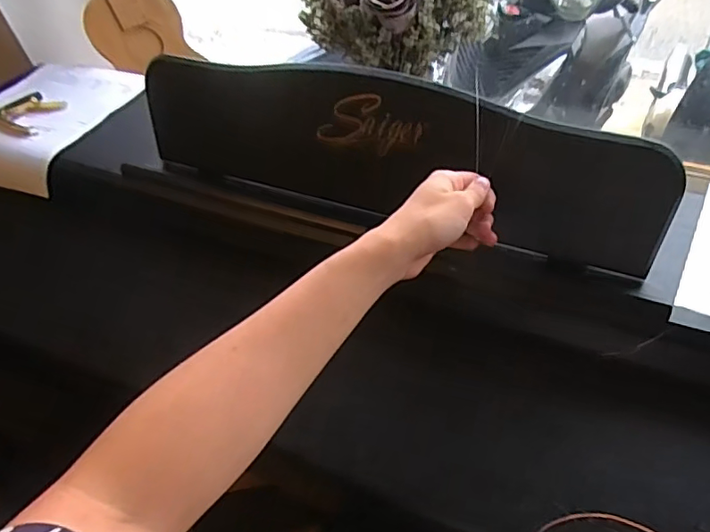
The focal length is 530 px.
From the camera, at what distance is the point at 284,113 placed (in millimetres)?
845

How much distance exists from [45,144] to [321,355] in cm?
62.0

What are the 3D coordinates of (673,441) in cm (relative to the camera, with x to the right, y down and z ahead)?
(27.4, 15.1, 41.4)

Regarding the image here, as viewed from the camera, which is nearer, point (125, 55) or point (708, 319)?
point (708, 319)

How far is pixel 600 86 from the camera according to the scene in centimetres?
190.1

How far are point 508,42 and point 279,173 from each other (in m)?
0.83

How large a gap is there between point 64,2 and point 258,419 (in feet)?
3.28

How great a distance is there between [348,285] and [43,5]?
94.4 cm

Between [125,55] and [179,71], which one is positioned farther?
[125,55]

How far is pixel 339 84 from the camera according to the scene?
861mm

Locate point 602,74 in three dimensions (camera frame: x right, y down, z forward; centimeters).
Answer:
(89.5, -69.0, 186.1)

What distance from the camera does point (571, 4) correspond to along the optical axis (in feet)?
4.34

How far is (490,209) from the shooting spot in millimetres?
471

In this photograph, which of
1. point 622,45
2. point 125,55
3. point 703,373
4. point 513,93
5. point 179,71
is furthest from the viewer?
point 622,45

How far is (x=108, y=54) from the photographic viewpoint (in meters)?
1.00

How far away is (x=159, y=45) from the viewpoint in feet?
3.30

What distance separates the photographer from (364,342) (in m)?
0.53

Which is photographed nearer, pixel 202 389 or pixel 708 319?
pixel 202 389

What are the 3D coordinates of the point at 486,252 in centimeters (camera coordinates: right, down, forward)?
(13.3, -1.3, 52.4)

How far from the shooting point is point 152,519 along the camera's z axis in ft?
1.02

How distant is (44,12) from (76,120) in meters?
0.33

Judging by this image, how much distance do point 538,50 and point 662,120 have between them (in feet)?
1.42

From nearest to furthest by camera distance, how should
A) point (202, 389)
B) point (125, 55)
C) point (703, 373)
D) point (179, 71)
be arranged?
point (202, 389) → point (703, 373) → point (179, 71) → point (125, 55)
